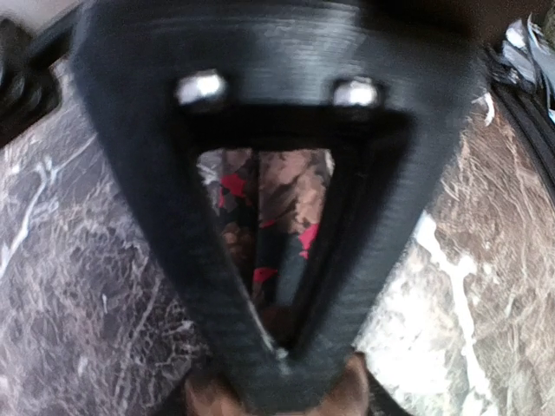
| larger camera distance the point at [155, 35] or the red-flecked fabric at [278, 216] | The red-flecked fabric at [278, 216] |
| Euclidean distance the point at [440, 250] to the point at [236, 211] | 0.096 m |
| the point at [199, 348] distance from viewpoint | 0.101 m |
| lens-to-point at [401, 332] distance | 0.103 m |
| distance the red-flecked fabric at [278, 216] to the point at [401, 332] | 0.069 m |
| the point at [479, 289] → the point at [466, 231] length | 0.032 m |
| the point at [236, 211] observed depth | 0.131 m |
| camera-to-point at [479, 289] distance | 0.110 m |
